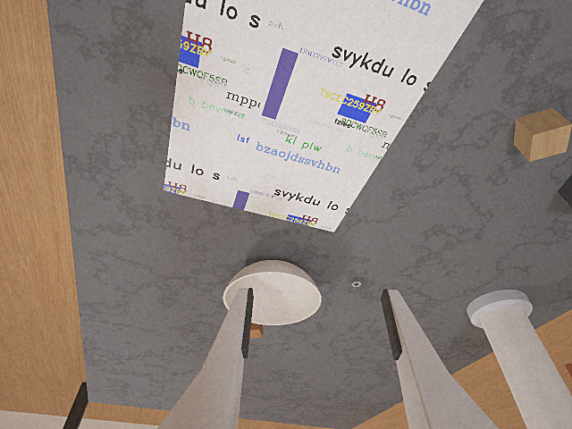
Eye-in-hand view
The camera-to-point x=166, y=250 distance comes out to forty-five centimetres.
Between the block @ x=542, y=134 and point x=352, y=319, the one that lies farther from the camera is point x=352, y=319.
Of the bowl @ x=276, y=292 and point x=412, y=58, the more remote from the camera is the bowl @ x=276, y=292.
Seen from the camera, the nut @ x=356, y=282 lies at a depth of fifty centimetres.
